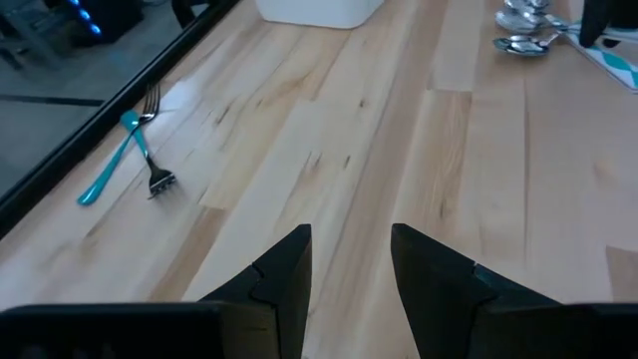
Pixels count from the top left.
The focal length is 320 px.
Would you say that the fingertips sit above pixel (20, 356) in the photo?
yes
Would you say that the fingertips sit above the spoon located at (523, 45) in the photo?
no
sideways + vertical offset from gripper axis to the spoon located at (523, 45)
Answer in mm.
right by 191; up by 76
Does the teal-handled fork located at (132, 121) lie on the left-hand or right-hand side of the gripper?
left
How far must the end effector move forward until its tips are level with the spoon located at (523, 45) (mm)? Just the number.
252
